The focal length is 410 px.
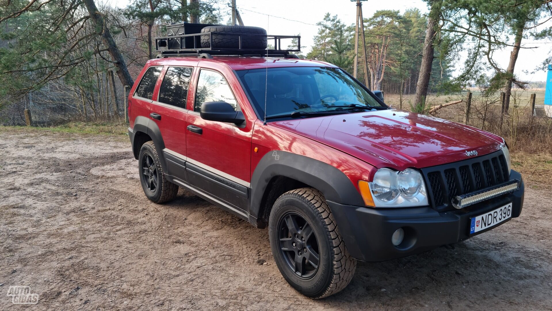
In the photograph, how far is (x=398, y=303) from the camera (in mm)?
3029

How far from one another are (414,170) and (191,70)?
111 inches

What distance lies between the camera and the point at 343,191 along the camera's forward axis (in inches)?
107

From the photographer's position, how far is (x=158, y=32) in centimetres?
1617

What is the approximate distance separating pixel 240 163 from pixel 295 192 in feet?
2.50

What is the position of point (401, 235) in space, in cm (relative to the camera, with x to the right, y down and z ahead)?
(84, 54, 273)

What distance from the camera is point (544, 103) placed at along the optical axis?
63.5 ft

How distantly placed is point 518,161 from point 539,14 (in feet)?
11.0

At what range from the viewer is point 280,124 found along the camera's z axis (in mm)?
3418

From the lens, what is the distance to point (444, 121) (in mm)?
3951

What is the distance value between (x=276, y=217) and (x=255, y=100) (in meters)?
1.10

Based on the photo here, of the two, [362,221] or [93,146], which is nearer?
[362,221]

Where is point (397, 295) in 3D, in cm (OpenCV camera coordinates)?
(94, 108, 314)

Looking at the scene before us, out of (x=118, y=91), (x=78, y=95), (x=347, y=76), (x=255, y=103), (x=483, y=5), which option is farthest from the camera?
(x=118, y=91)

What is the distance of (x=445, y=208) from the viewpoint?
9.23ft

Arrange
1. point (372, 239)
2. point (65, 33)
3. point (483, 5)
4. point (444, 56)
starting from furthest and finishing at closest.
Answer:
point (65, 33), point (444, 56), point (483, 5), point (372, 239)

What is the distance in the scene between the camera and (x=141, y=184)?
562cm

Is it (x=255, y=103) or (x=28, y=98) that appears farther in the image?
(x=28, y=98)

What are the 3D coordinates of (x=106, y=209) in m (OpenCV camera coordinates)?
(-2.19, 0.69, 5.25)

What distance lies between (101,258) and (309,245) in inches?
81.5

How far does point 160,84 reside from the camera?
502 cm

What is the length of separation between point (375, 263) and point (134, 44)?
65.4 ft

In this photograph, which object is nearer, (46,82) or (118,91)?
(46,82)
